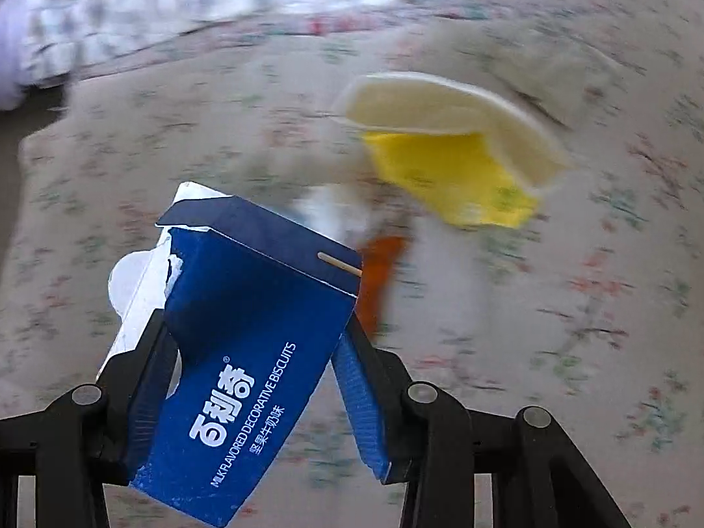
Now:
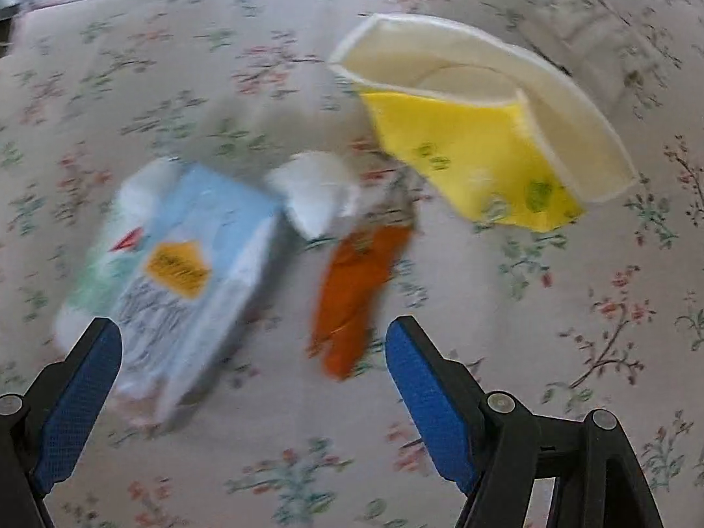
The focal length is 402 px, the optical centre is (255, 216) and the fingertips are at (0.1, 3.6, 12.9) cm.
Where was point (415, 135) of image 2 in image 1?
[406, 165]
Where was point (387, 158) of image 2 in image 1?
[386, 185]
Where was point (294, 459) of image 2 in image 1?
[325, 429]
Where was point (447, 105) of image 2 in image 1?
[428, 138]
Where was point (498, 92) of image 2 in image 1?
[468, 124]
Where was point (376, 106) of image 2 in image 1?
[374, 147]
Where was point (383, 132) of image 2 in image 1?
[381, 165]
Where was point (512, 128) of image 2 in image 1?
[481, 150]
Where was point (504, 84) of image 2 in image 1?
[472, 117]
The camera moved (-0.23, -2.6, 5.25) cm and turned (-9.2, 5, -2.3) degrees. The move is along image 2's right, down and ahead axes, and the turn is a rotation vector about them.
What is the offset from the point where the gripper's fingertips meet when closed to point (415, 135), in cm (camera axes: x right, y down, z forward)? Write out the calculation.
In image 1: (406, 165)
Lens distortion: small
Without the rotation = (406, 165) rotated by (9.2, -5, 2.3) degrees = (374, 105)
Disparity in x = 374 - 415 = -41 px
Pixels from centre = 374 - 255 = 119 px
Depth = (focal length · move right - pixels from centre · move ahead) / disparity = (402 · (-0.23) - 119 · 5.25) / (-41) = (-92.46 - 624.75) / (-41) = -717.21 / (-41) = 17.5 cm
Right of the camera ≈ 7.5 cm
Down from the camera ≈ -3.8 cm
From the fingertips = (right, down, depth) - fingertips = (7.5, -3.8, 17.5) - (0.1, 3.6, 12.9) = (7.4, -7.4, 4.6) cm
Is that point where the fingertips would close? no
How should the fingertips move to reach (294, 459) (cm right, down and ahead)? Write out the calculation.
In image 1: (325, 429)
Lens distortion: significant, but it mostly cancels in the depth
Without the rotation = (325, 429) rotated by (9.2, -5, 2.3) degrees = (279, 352)
Disparity in y = 352 - 459 = -107 px
Pixels from centre = 352 - 216 = 136 px
Depth = (focal length · move down - pixels from centre · move ahead) / disparity = (402 · (-2.6) - 136 · 5.25) / (-107) = (-1045.2 - 714) / (-107) = -1759.2 / (-107) = 16.4 cm
Right of the camera ≈ 1.9 cm
Down from the camera ≈ 11.4 cm
From the fingertips = (right, down, depth) - fingertips = (1.9, 11.4, 16.4) - (0.1, 3.6, 12.9) = (1.8, 7.8, 3.5) cm
Is that point where the fingertips would close? no
